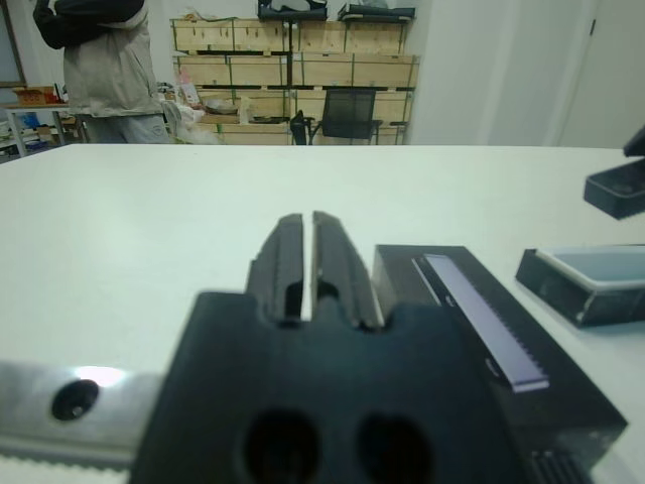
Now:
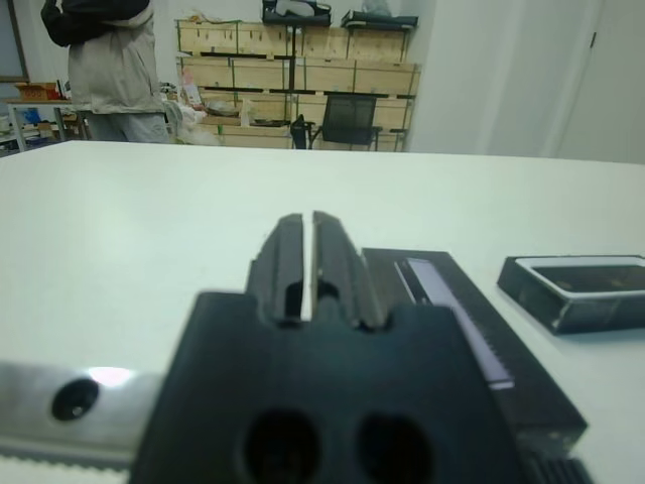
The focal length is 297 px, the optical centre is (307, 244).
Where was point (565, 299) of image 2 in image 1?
[589, 291]
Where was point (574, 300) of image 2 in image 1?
[599, 292]
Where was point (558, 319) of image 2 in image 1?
[583, 311]
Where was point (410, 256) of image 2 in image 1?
[427, 252]
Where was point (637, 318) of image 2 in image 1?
out of view
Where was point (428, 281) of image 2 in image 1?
[448, 277]
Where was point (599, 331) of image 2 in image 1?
[623, 323]
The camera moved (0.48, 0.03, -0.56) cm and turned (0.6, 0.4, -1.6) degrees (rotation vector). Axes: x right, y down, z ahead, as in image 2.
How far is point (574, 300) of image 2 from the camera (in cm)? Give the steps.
In image 1: (599, 292)
Lens distortion: too large to triangulate
Depth ≈ 12.9 cm
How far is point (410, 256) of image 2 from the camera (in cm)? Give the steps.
In image 1: (427, 252)
Lens distortion: small
Without the rotation = (427, 252) rotated by (-0.6, -0.4, 1.6) degrees = (424, 258)
Shift in x = 424 - 410 = 14 px
Pixels from centre = 424 - 307 = 117 px
Depth = (focal length * move right - pixels from centre * move ahead) / shift = (297 * 0.48 - 117 * (-0.56)) / 14 = (142.56 - (-65.52)) / 14 = 208.08 / 14 = 14.9 cm
